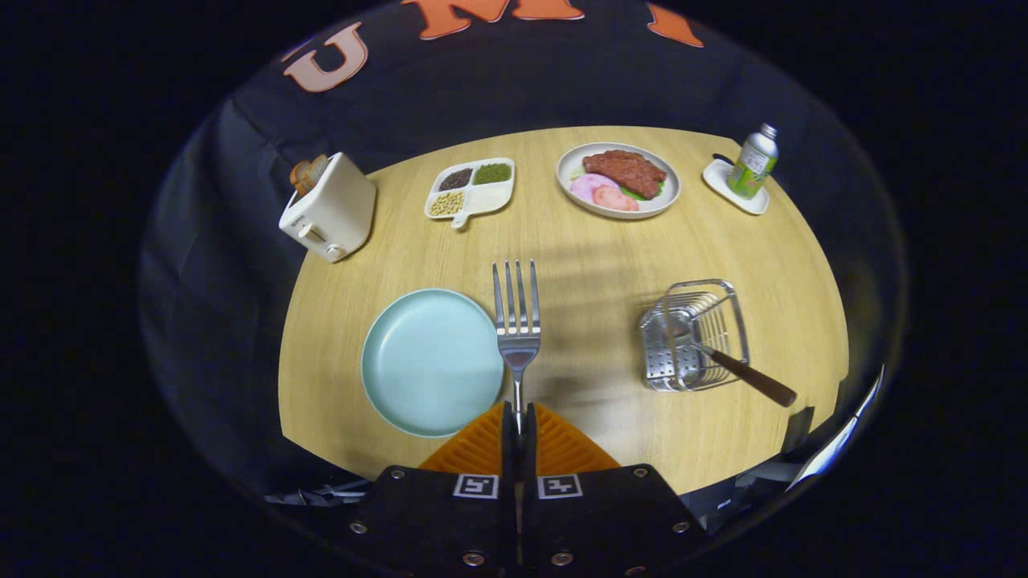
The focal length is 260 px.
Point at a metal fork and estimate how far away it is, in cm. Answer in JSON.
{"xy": [519, 334], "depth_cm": 15.4}
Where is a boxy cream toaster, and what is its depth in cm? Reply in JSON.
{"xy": [326, 215], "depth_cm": 34.3}
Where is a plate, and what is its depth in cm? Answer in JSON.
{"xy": [430, 356], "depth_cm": 32.7}
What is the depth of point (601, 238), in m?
0.348
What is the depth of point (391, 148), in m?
0.606
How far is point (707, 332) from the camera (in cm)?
25.9
